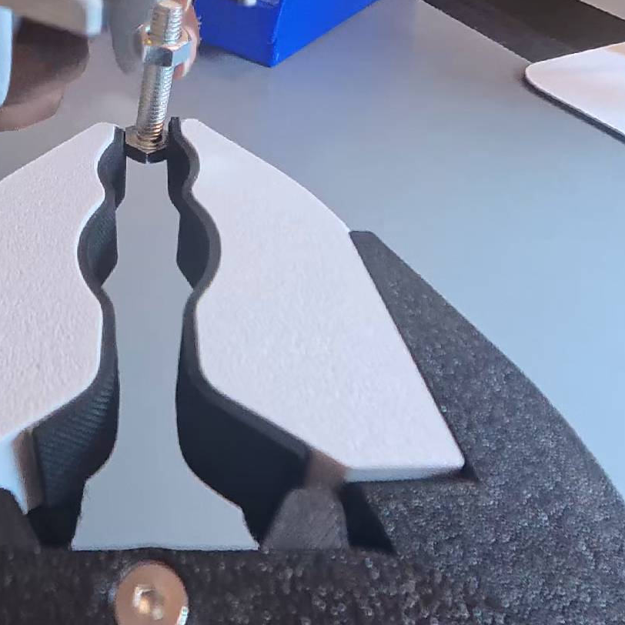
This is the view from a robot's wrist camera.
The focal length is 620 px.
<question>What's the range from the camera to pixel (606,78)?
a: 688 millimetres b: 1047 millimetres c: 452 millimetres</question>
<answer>c: 452 millimetres</answer>
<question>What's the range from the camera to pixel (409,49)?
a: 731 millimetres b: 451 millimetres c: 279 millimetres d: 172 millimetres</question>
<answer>b: 451 millimetres</answer>
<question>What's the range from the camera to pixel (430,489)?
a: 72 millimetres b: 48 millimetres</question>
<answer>a: 72 millimetres</answer>
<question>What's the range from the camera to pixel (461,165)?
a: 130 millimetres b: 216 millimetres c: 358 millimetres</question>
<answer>c: 358 millimetres</answer>
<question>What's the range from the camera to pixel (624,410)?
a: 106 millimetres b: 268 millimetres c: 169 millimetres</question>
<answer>b: 268 millimetres</answer>
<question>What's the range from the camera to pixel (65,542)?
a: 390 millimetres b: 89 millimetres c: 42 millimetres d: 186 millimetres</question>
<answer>d: 186 millimetres</answer>
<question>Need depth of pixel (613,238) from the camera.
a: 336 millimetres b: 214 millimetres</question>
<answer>a: 336 millimetres</answer>
